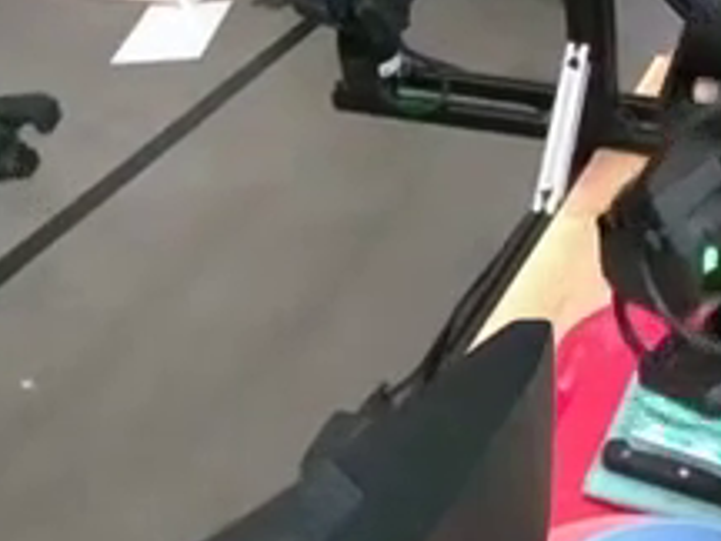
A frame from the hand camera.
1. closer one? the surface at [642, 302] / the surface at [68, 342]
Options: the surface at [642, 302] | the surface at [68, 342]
the surface at [642, 302]
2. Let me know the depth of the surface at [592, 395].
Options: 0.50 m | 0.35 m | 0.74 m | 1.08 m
0.74 m
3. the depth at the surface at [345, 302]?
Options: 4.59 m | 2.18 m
2.18 m
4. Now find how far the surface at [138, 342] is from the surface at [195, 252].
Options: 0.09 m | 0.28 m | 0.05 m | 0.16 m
0.28 m
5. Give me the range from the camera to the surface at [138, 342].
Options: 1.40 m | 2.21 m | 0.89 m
2.21 m
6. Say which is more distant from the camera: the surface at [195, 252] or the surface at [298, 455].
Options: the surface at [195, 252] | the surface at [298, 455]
the surface at [195, 252]
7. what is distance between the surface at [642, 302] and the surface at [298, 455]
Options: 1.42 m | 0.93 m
1.42 m
